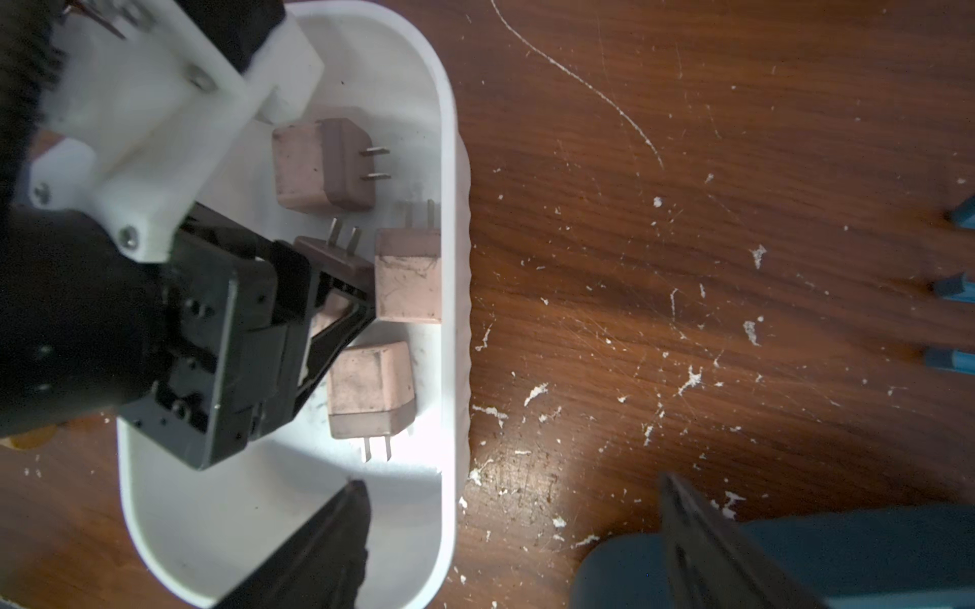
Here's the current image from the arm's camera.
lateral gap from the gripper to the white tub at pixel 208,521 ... 6 in left
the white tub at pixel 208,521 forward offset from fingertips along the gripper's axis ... 2 in
